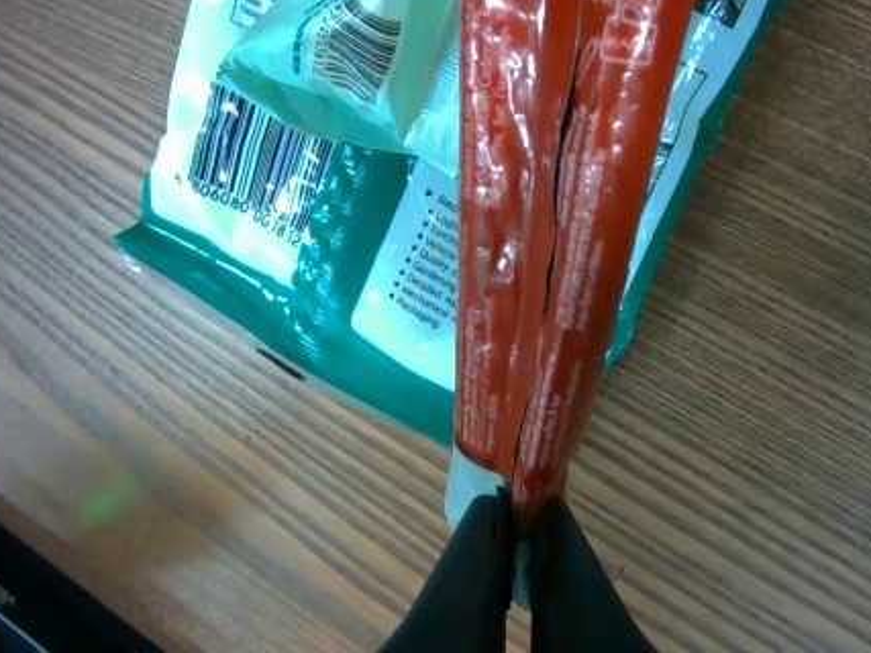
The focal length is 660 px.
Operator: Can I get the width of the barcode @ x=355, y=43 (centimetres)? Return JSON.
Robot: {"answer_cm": 1.3}
